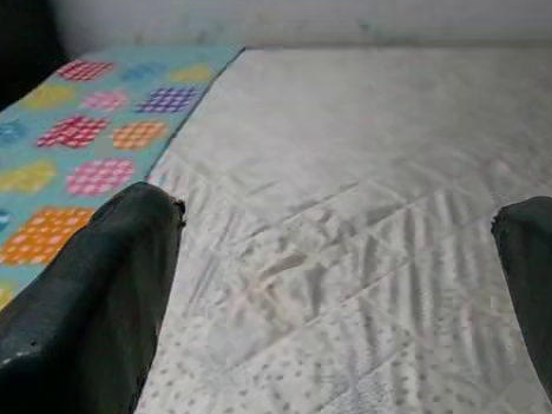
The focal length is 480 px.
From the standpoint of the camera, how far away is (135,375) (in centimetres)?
8.0

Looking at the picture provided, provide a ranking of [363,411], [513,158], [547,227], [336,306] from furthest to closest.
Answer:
1. [513,158]
2. [336,306]
3. [363,411]
4. [547,227]

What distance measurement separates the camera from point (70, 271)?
6.7 cm

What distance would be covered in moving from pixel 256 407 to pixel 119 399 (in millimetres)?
459

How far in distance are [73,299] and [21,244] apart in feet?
2.607

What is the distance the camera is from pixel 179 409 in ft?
1.665

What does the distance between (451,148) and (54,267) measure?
0.892 metres

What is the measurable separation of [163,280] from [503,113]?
1034mm

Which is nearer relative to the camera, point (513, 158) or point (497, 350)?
point (497, 350)

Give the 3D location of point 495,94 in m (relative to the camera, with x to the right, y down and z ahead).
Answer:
(0.499, -0.253, 1.052)

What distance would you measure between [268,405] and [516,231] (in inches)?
17.96

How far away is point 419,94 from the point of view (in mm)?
1086

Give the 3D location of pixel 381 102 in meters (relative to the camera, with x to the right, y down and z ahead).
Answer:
(0.240, -0.236, 1.066)

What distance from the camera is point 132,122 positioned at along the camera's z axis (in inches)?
42.76

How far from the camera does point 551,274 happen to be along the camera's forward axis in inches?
3.14

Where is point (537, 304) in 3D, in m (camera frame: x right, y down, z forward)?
(0.048, 0.018, 0.085)

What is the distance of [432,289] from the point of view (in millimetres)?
601

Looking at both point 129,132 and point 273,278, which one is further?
point 129,132

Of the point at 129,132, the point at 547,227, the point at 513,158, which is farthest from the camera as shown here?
the point at 129,132

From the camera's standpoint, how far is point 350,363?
0.528 m

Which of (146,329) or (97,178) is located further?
(97,178)

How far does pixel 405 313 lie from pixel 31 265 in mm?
535

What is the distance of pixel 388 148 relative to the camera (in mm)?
897
